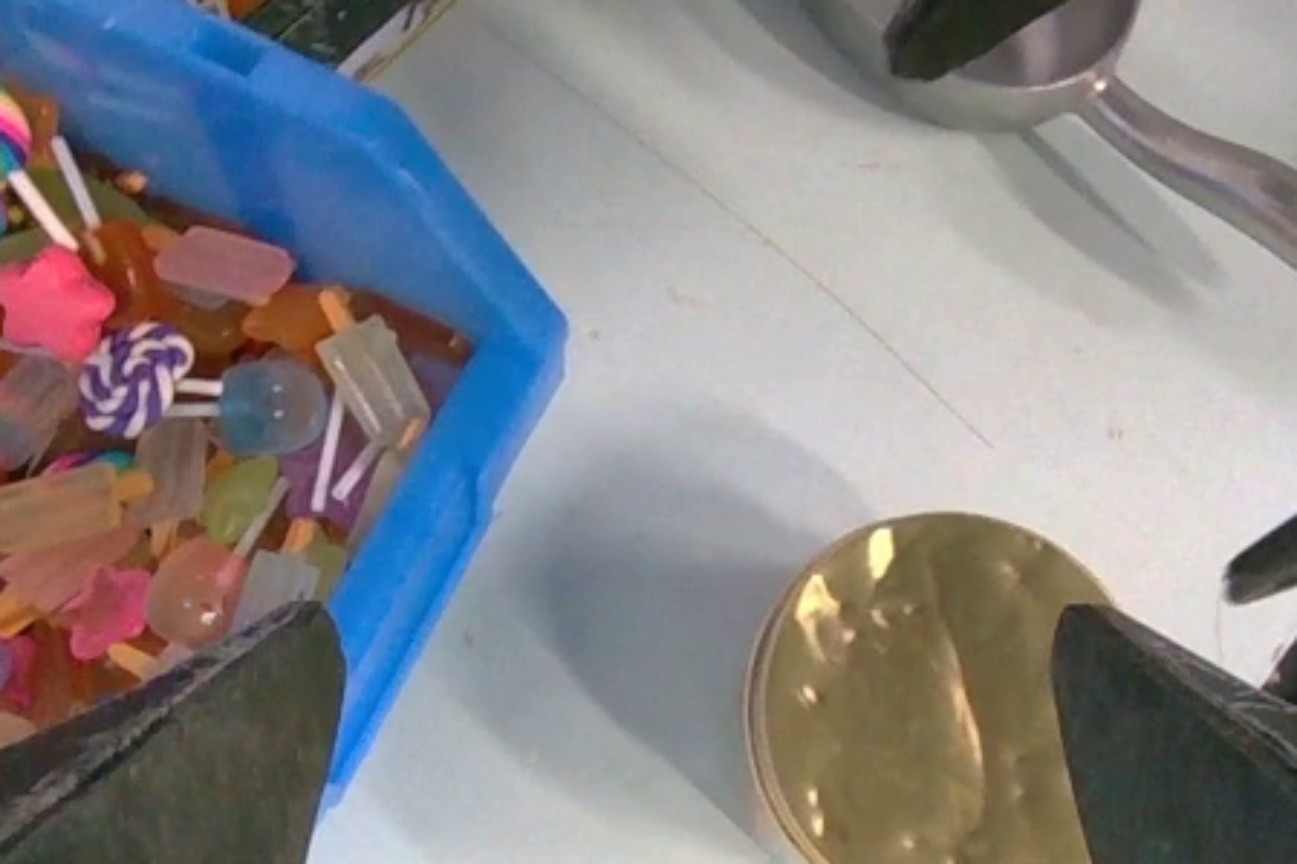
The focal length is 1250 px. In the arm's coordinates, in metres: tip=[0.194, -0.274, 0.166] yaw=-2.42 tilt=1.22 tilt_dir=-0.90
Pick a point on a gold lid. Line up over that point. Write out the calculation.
Gold lid: pixel (905, 726)
Spot straight below the gripper: (607, 770)
Error right in the image ≈ 0.056 m
Error up in the image ≈ 0.003 m
Image right, in the arm's axes = (cos(yaw), sin(yaw)) = (cos(-2.42), sin(-2.42)) = (-0.751, -0.661)
Image up, in the arm's axes = (-sin(yaw), cos(yaw)) = (0.661, -0.751)
Move = error right × image right + error up × image up = 0.056 × (-0.751, -0.661) + 0.003 × (0.661, -0.751) = (-0.040, -0.039) m
Goal = tip + move = (0.194, -0.274) + (-0.040, -0.039) = (0.154, -0.313) m
Distance to move = √((-0.040)² + (-0.039)²) = 0.056 m
Lined up already (within 0.02 m)? 0.056 ≥ 0.02, so no
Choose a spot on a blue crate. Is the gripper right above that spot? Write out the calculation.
Blue crate: pixel (284, 148)
Spot straight below the gripper: (607, 770)
Error right in the image ≈ -0.068 m
Error up in the image ≈ 0.103 m
Image right, in the arm's axes = (cos(yaw), sin(yaw)) = (cos(-2.42), sin(-2.42)) = (-0.751, -0.661)
Image up, in the arm's axes = (-sin(yaw), cos(yaw)) = (0.661, -0.751)
Move = error right × image right + error up × image up = -0.068 × (-0.751, -0.661) + 0.103 × (0.661, -0.751) = (0.119, -0.032) m
Goal = tip + move = (0.194, -0.274) + (0.119, -0.032) = (0.313, -0.306) m
Distance to move = √(0.119² + (-0.032)²) = 0.123 m
Lined up (within 0.02 m)? 0.123 ≥ 0.02, so no
